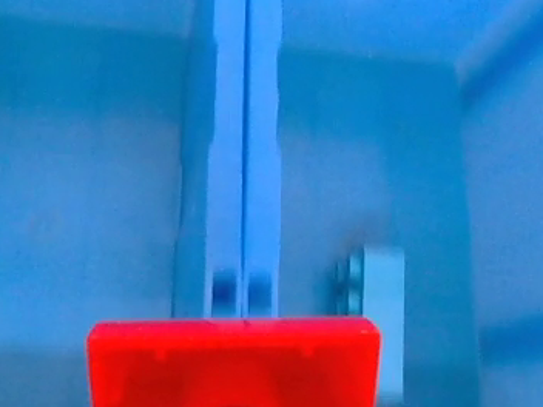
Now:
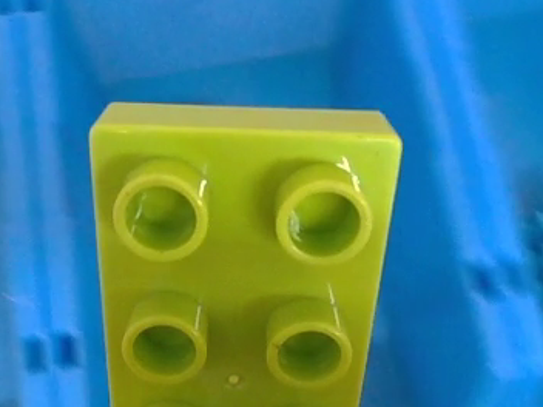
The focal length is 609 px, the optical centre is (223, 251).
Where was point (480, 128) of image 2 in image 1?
[267, 129]
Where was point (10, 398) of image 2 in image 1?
out of view
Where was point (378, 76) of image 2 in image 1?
[202, 63]
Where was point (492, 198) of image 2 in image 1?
[258, 206]
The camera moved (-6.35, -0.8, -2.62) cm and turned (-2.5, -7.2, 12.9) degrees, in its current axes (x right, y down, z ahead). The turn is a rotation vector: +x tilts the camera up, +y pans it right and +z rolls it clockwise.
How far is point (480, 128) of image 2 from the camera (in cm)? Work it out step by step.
Same point in image 1: (267, 129)
Lens distortion: small
Without the rotation = (267, 129) rotated by (2.5, 7.2, -12.9) degrees = (313, 84)
Shift in x = 313 − 480 = -167 px
Pixels from centre = 313 − 223 = 90 px
Depth = (focal length × move right − pixels from centre × move ahead) / shift = (609 × (-6.35) − 90 × (-2.62)) / (-167) = (-3867.15 − (-235.8)) / (-167) = -3631.35 / (-167) = 21.7 cm
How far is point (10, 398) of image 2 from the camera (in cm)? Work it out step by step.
Same point in image 1: out of view, so can't triangulate
Depth by eye ≈ 30.6 cm
